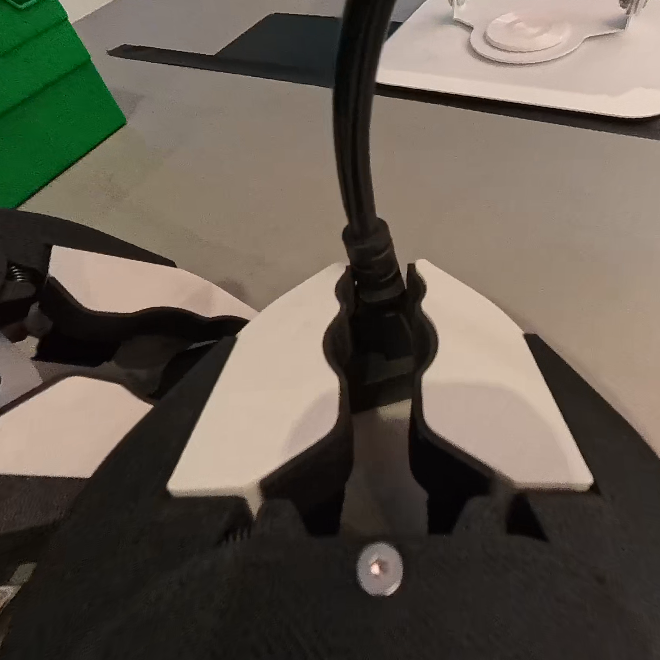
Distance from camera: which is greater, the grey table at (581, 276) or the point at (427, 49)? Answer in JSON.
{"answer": "point at (427, 49)"}
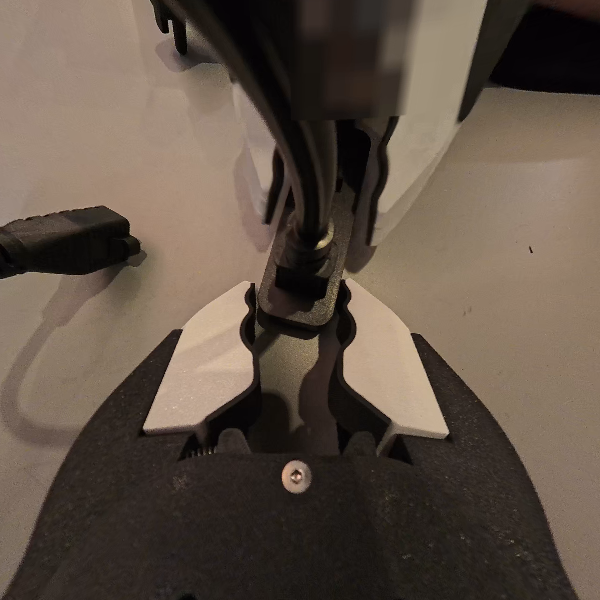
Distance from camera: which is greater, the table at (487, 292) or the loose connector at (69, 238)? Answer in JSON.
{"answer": "table"}
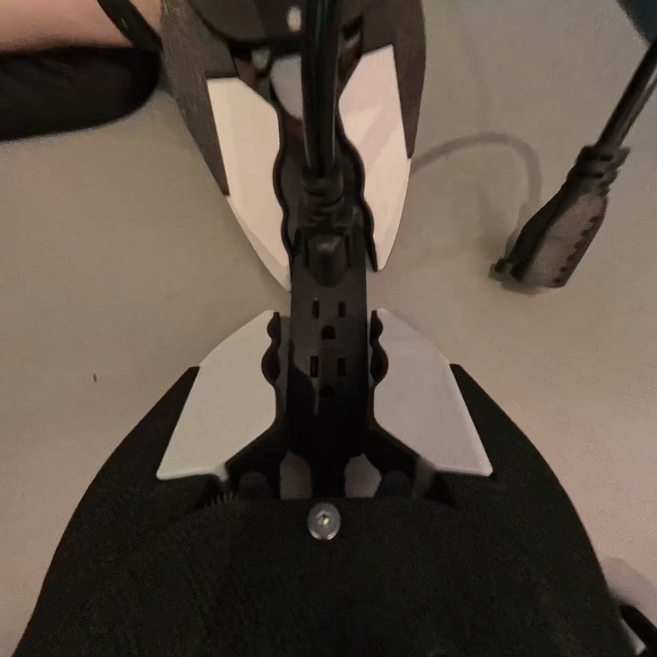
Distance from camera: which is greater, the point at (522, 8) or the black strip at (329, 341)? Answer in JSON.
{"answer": "point at (522, 8)"}
